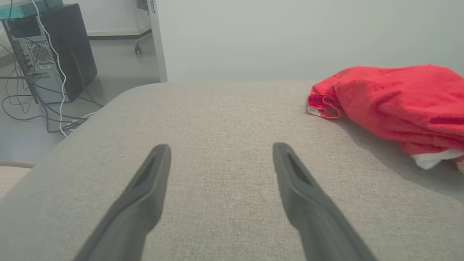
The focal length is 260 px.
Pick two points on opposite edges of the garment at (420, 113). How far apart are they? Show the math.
Actual span ≈ 10.1 cm
Edges: (403, 150), (444, 67)
Span in pixels = √((444 - 403)² + (150 - 67)²) = 93 px
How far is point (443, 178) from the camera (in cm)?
26.2
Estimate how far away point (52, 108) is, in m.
1.430
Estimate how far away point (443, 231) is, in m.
0.220
